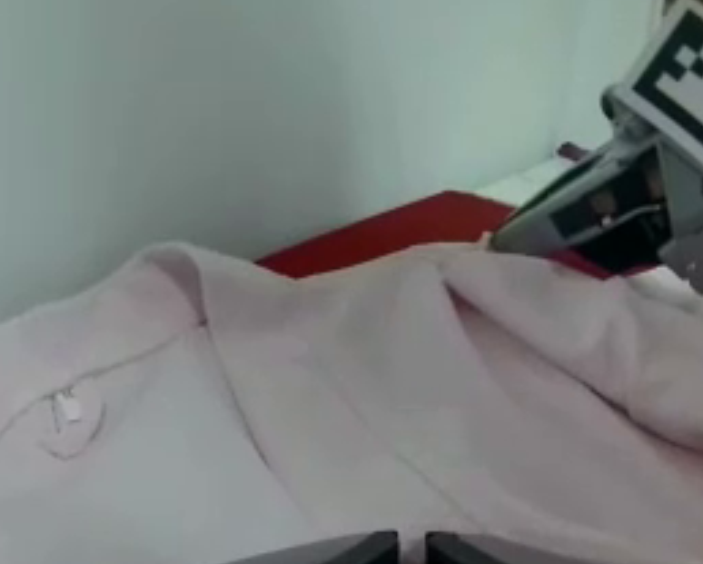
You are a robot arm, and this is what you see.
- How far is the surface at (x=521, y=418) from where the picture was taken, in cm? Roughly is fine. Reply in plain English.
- The depth is 14 cm.
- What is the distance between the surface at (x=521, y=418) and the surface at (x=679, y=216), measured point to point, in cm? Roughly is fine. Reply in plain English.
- I get 15 cm.
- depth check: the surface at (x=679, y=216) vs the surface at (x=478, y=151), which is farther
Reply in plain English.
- I'd go with the surface at (x=478, y=151).
